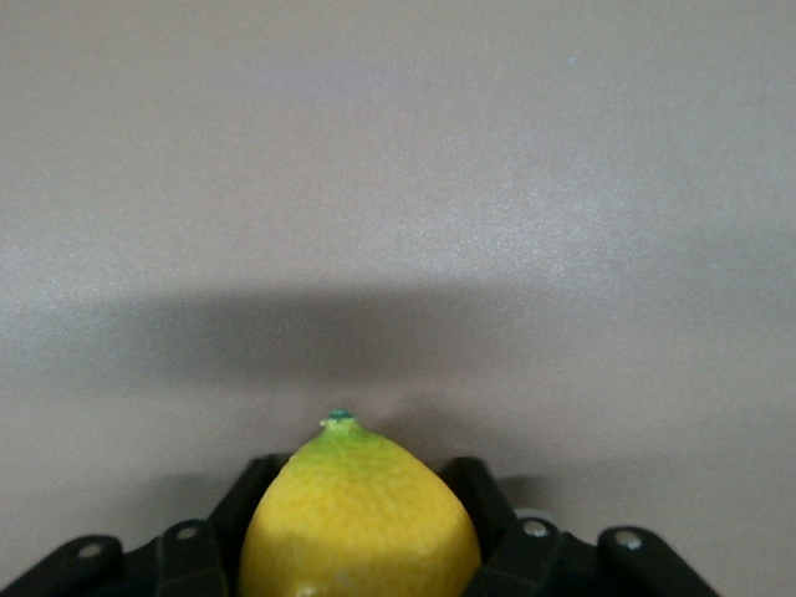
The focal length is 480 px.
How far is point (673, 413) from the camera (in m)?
0.140
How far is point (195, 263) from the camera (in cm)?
14.3
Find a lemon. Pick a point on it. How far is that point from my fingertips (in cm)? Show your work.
Where the fingertips would meet: pixel (369, 475), depth ~ 16.4 cm
Lemon: pixel (355, 519), depth ~ 10.9 cm
Forward = object depth - fingertip depth = 10.9 - 16.4 = -5.5 cm
Right of the fingertips ~ 0.0 cm
Down from the fingertips ~ -1.0 cm
Straight-line distance = sqrt(forward**2 + right**2 + down**2) = sqrt((-5.5)**2 + 0.0**2 + (-1.0)**2) = 5.6 cm
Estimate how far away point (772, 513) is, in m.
0.141
